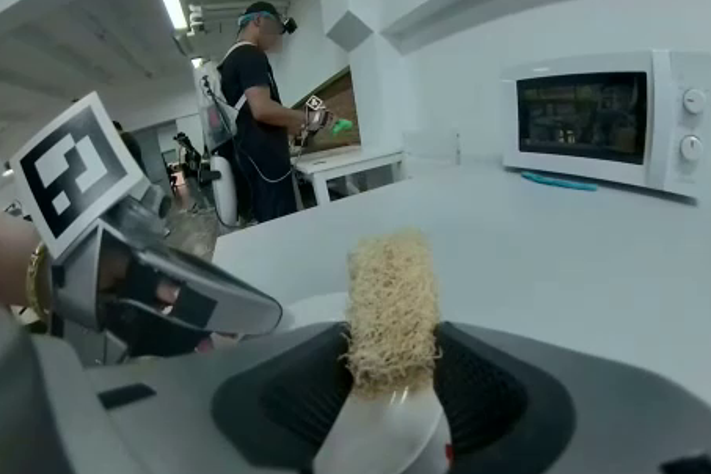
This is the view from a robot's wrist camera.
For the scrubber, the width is 1.6in.
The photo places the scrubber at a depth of 3.9in.
